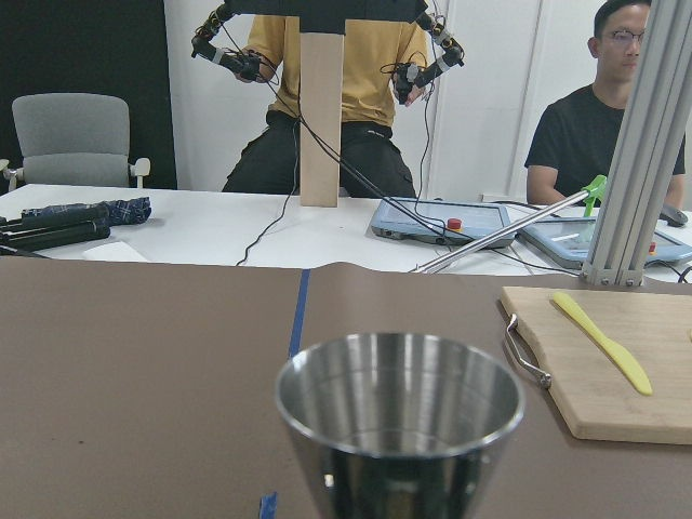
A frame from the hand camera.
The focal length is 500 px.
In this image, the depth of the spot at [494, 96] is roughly 241.2 cm.
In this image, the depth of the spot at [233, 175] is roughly 148.7 cm.
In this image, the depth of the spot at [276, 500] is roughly 32.8 cm.
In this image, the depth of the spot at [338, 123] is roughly 117.7 cm.
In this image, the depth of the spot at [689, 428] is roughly 38.4 cm.
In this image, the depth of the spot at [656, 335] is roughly 50.8 cm.
